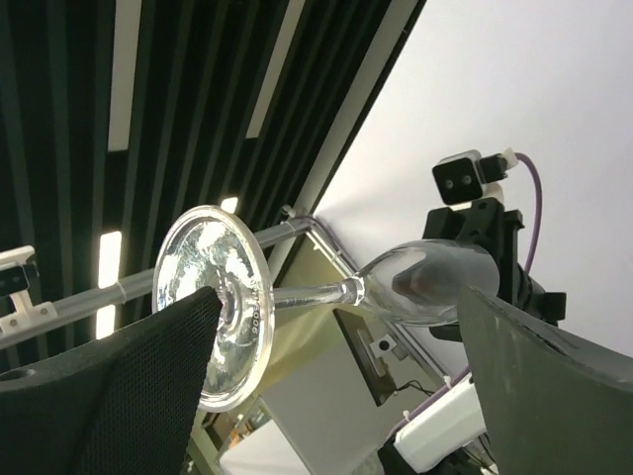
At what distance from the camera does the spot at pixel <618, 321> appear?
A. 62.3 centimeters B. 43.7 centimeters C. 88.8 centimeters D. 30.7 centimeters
A. 62.3 centimeters
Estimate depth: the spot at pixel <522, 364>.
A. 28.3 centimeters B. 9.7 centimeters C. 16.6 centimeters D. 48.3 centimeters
B. 9.7 centimeters
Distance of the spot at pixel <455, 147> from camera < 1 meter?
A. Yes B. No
A. Yes
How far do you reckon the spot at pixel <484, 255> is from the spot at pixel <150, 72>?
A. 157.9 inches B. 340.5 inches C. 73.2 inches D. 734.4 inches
C. 73.2 inches
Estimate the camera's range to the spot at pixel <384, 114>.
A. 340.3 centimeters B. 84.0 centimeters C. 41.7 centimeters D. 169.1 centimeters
B. 84.0 centimeters
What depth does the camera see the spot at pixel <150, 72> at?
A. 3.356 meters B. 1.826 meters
B. 1.826 meters
